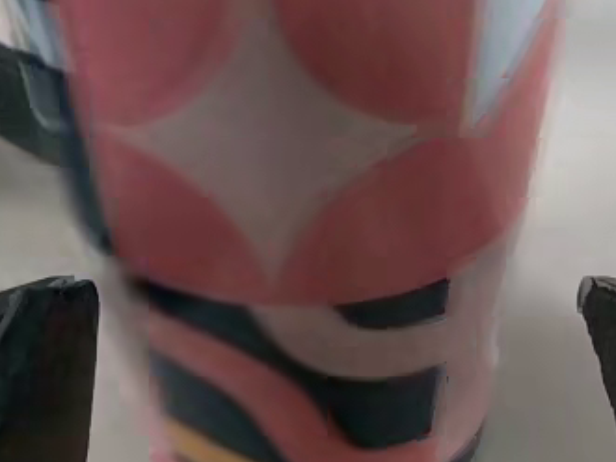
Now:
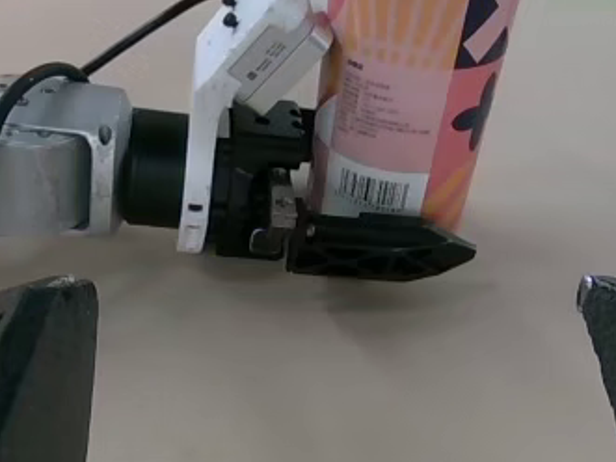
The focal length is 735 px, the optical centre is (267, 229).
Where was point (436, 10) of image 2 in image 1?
out of view
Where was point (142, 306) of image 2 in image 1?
hidden
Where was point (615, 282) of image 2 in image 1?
on the gripper
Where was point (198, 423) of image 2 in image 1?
hidden
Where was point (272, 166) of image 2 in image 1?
moved
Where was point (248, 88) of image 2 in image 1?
moved
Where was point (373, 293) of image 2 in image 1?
hidden
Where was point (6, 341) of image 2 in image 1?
on the gripper
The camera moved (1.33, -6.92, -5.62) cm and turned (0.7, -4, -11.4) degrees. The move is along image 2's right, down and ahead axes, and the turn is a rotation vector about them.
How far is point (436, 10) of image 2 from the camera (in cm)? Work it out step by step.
Same point in image 1: out of view, so can't triangulate
Estimated depth ≈ 25.0 cm
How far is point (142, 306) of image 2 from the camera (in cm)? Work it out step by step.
Same point in image 1: hidden, so can't triangulate
Estimated depth ≈ 29.8 cm
